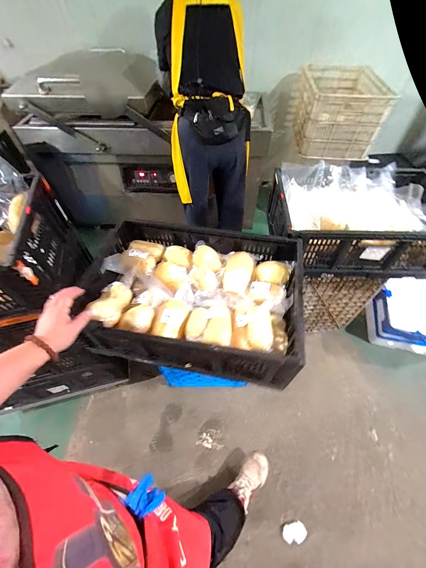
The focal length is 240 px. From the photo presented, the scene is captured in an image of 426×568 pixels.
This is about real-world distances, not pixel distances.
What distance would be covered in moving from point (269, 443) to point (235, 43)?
5.542ft

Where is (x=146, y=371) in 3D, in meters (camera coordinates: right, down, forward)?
(-0.341, 0.447, 1.246)

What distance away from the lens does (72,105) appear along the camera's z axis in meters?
1.194

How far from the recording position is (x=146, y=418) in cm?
115.3

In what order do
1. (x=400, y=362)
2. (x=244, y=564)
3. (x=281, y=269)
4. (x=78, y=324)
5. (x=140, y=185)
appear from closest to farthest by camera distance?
(x=78, y=324)
(x=281, y=269)
(x=244, y=564)
(x=400, y=362)
(x=140, y=185)

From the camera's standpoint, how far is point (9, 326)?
2.190ft

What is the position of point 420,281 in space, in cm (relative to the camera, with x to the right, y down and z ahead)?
(117.4, -1.2, 137.4)

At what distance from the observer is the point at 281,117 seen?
1.805m

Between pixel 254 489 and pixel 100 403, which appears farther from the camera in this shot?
pixel 100 403

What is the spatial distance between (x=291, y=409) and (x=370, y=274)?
712 millimetres

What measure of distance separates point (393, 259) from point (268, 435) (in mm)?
897

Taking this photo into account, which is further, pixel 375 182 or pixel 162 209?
pixel 162 209

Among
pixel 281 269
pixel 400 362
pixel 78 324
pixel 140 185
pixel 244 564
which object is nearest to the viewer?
pixel 78 324

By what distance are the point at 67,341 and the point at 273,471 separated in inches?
40.34

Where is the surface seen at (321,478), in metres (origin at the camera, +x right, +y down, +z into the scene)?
(0.463, 0.826, 1.035)

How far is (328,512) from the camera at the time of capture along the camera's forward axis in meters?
0.970

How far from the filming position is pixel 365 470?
3.451ft

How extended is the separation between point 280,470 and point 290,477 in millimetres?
49

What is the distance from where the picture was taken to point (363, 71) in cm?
147.9

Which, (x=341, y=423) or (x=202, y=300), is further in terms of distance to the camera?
(x=341, y=423)

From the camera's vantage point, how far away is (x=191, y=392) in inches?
48.17

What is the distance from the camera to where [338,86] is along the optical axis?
5.048ft

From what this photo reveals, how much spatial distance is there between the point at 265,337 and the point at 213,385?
28.03 inches
